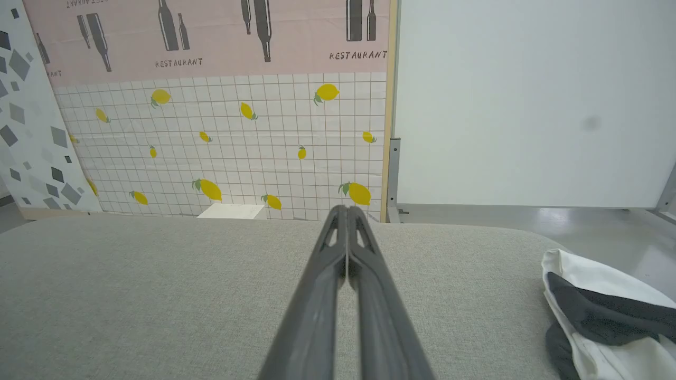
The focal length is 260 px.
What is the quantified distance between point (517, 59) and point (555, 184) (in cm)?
53.3

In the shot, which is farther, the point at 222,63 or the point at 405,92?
the point at 405,92

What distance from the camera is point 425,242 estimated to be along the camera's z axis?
1.337 ft

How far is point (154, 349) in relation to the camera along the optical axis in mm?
242

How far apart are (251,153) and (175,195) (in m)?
0.41

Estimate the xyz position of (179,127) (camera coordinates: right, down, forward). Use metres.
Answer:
(-0.586, -0.228, 0.955)

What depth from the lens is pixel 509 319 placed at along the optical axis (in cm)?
26.2

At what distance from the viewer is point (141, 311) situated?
11.12 inches

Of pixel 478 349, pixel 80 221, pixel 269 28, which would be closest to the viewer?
pixel 478 349

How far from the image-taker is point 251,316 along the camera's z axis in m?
0.28

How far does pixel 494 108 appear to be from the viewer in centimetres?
95.6

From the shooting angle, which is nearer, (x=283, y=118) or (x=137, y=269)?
(x=137, y=269)

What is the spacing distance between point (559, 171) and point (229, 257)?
124.1cm

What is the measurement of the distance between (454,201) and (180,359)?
3.657 feet

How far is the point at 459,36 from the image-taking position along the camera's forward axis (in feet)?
2.88

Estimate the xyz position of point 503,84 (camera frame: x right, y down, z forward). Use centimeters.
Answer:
(59.7, -37.6, 91.9)

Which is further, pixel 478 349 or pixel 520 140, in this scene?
pixel 520 140

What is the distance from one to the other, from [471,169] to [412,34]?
567 mm

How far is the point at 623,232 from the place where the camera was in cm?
105.8

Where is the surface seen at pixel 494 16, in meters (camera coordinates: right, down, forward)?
(0.521, -0.575, 0.840)

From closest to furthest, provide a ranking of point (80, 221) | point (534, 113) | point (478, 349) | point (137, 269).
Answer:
point (478, 349), point (137, 269), point (80, 221), point (534, 113)

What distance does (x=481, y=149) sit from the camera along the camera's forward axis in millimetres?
1022

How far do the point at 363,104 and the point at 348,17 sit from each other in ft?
0.83
